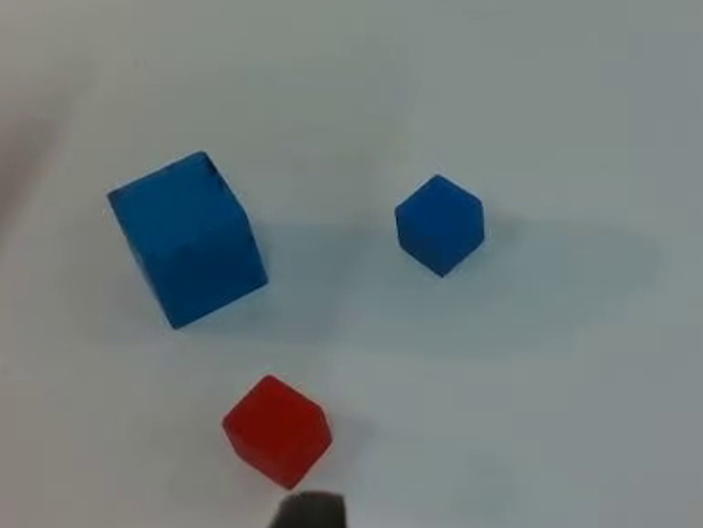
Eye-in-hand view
A gripper closing on the small blue block at pixel [181, 216] needs an opening of about 0.049 m.
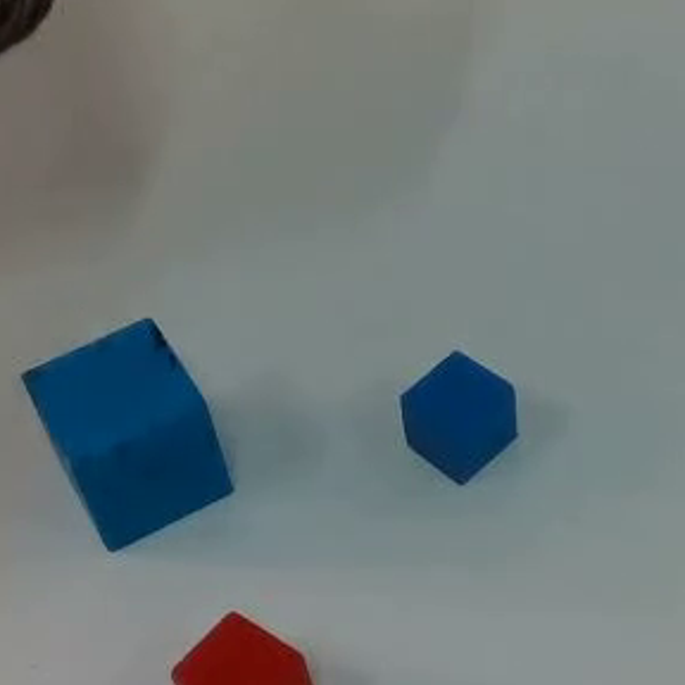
A gripper closing on the big blue block at pixel [127, 419] needs an opening of about 0.050 m.
